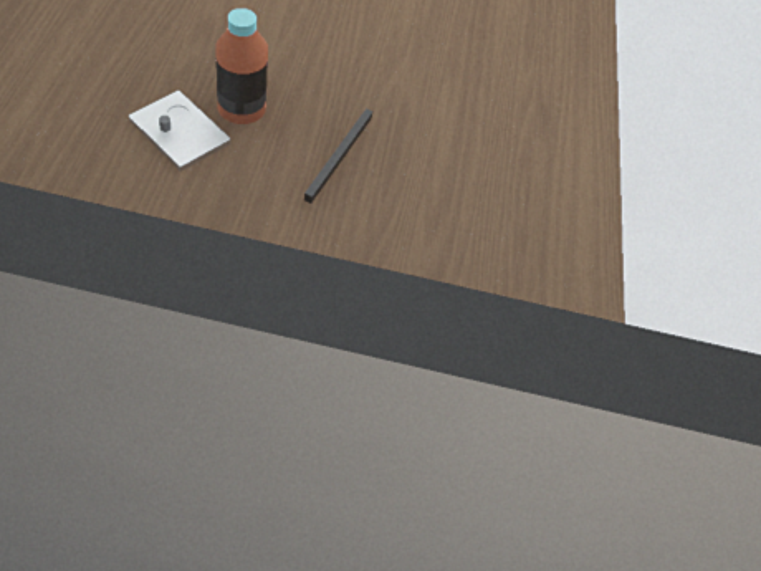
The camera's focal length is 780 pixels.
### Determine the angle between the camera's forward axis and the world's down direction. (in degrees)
34 deg

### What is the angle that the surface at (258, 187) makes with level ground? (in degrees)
0 deg

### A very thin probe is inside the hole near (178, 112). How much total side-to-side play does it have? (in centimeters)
2.6cm

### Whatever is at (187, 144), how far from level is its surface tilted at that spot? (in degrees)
0 deg

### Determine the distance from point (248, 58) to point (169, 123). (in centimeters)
11.9cm

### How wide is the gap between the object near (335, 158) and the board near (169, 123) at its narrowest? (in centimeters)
11.2cm

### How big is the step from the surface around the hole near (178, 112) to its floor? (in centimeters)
0.3cm

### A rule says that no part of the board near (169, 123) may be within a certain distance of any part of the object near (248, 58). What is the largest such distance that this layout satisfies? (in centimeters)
1.9cm

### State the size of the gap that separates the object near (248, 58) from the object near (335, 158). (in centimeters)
10.4cm

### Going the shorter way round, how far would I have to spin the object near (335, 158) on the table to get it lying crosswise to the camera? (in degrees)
65 deg

